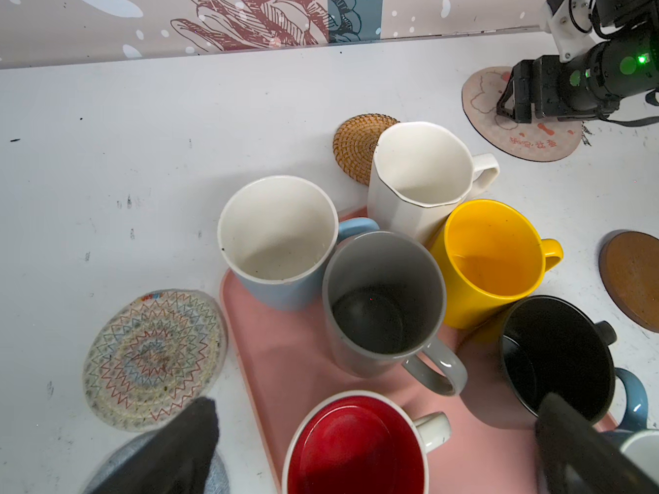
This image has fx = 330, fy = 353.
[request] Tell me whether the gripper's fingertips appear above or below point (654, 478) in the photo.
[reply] above
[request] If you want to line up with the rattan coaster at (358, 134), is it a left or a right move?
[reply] left
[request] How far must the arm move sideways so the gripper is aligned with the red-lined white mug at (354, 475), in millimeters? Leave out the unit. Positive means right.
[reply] -13
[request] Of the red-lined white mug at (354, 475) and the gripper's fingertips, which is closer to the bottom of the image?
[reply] the red-lined white mug at (354, 475)
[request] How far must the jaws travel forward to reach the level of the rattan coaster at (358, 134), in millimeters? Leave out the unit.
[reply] 360
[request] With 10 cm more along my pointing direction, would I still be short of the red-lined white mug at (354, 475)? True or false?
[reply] false
